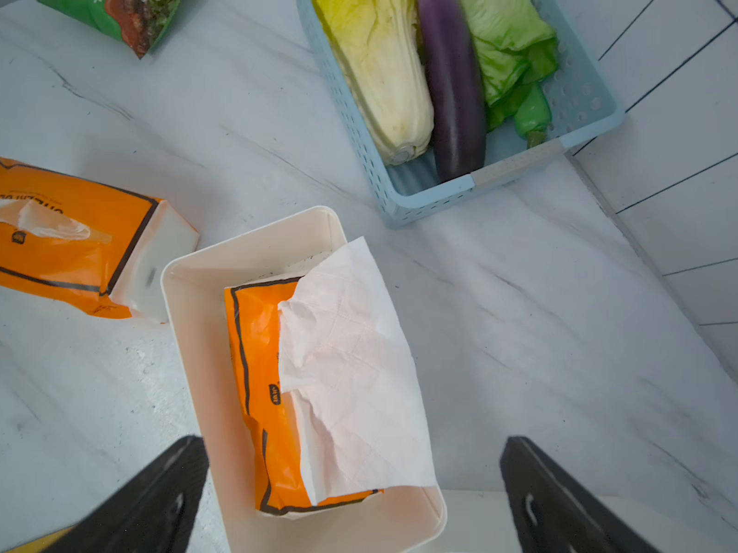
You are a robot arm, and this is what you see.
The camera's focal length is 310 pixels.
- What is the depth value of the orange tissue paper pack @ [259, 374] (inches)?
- Approximately 8.3 inches.
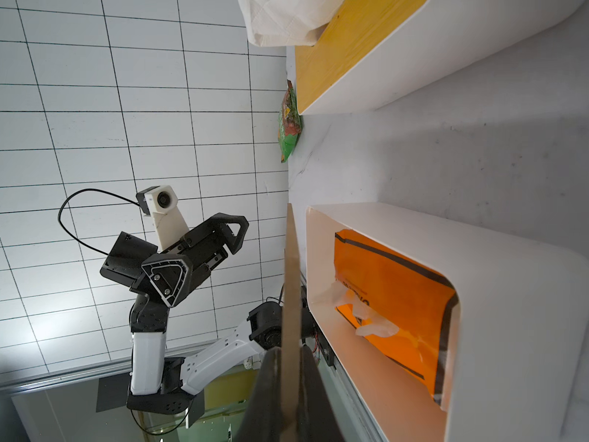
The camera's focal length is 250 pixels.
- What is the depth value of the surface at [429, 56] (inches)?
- Approximately 6.6 inches.
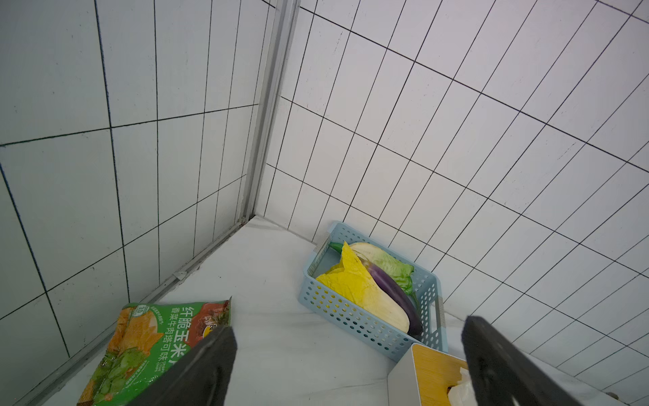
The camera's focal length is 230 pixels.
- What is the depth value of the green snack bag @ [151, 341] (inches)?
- Approximately 11.7 inches.
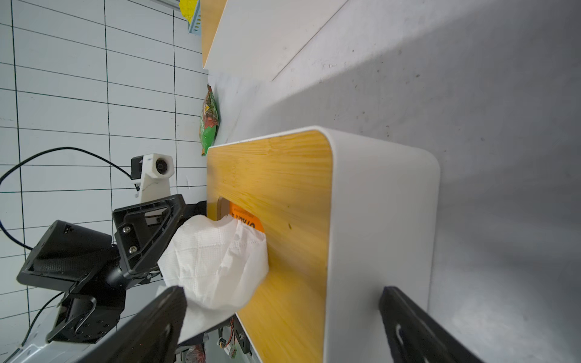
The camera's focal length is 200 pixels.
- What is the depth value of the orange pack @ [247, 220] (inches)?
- Approximately 5.7 inches.
